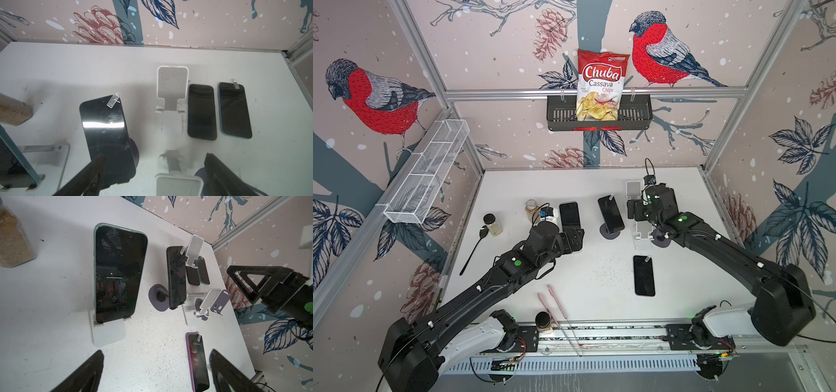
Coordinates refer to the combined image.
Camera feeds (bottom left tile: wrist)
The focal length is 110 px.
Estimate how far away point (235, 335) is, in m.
0.533
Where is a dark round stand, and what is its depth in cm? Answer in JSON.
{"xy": [157, 299], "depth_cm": 34.8}
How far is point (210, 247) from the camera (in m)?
0.719
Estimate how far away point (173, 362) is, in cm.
30.7
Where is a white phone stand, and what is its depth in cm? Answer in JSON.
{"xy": [108, 333], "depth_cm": 23.6}
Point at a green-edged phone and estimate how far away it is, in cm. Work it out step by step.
Position in the image: (118, 272)
Endpoints: (119, 318), (121, 227)
Apparent size = sqrt((121 - 119)^2 + (318 - 227)^2) = 91 px
Actual size: about 14.3 cm
Depth = focal length * actual size / apparent size = 110 * 14.3 / 91 = 17.3 cm
